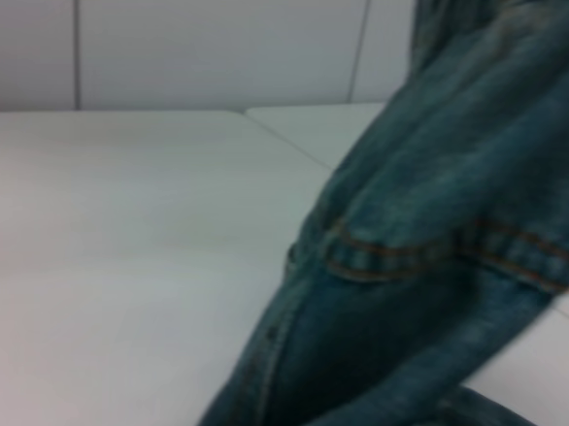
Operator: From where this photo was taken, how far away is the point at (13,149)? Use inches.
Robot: 21.5
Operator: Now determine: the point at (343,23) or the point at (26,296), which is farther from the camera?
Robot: point at (343,23)
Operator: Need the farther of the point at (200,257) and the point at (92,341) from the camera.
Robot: point at (200,257)
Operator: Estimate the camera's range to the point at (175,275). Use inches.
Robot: 15.4
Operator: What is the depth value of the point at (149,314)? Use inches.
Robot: 13.7
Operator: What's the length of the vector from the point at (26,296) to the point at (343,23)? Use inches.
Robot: 23.8
